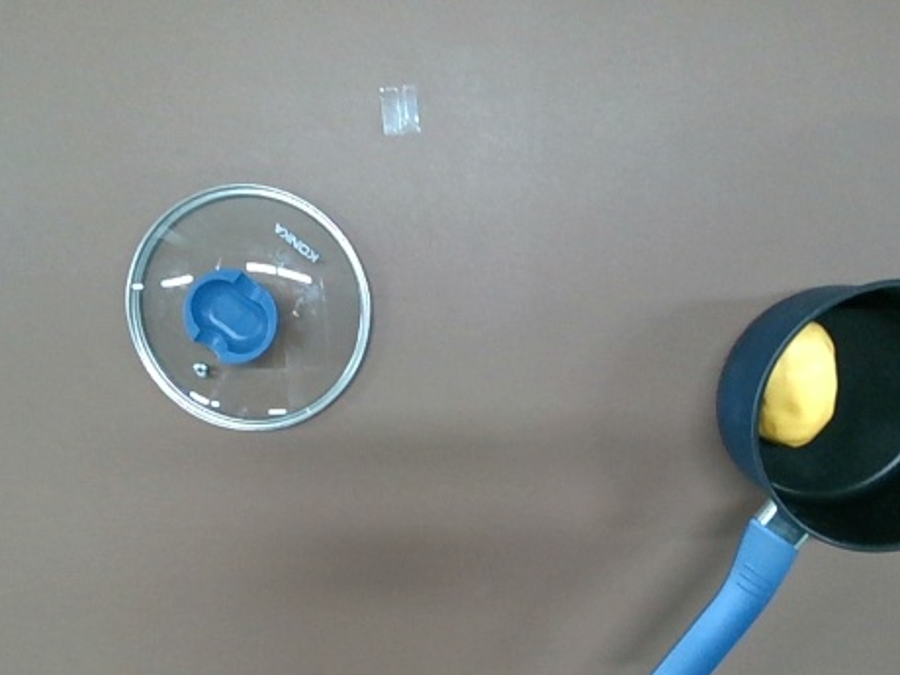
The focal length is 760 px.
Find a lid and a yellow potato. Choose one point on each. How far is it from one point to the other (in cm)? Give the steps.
Lid: pixel (249, 302), depth ≈ 48.3 cm
Yellow potato: pixel (801, 396), depth ≈ 50.2 cm
Gap in the image plane ≈ 36.7 cm
Depth gap = 50.2 - 48.3 = 1.9 cm
Distance = √(gap in the image plane² + depth gap²) = √(36.7² + 1.9²) = 36.7 cm
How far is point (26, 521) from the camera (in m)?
0.568
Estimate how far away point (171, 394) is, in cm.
54.3
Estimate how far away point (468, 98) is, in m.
0.505
